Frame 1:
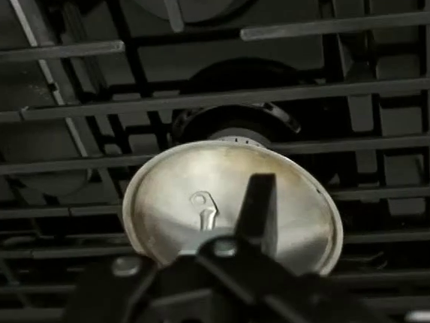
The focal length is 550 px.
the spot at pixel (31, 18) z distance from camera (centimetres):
45
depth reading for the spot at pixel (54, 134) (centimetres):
51
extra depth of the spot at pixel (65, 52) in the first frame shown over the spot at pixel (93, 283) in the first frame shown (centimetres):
33
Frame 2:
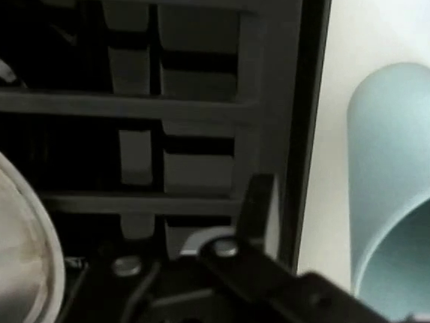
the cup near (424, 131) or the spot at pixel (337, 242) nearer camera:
cup near (424, 131)
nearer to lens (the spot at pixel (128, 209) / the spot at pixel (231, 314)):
spot at pixel (231, 314)
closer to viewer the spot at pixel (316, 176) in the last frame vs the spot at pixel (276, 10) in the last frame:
spot at pixel (276, 10) in the last frame
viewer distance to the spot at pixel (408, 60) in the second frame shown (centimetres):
28
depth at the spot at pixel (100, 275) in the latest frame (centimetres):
11
